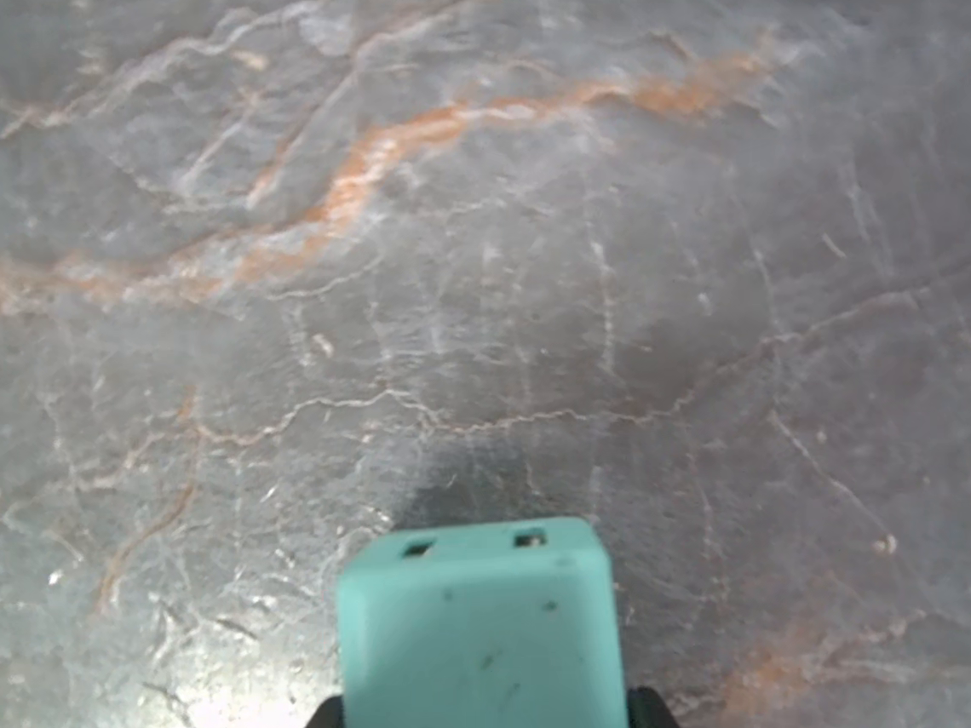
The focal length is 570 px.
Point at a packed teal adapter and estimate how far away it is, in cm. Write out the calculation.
Position in the image: (479, 626)
Edges: (344, 720), (625, 700)
Span in the image = √((625 - 344)² + (720 - 700)²) = 282 px
Actual span ≈ 3.8 cm
Distance from the camera = focal length · actual span / span in the image = 570 · 3.8 / 282 = 7.7 cm
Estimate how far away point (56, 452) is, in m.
0.111
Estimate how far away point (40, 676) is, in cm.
11.2
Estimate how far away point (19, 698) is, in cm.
11.3
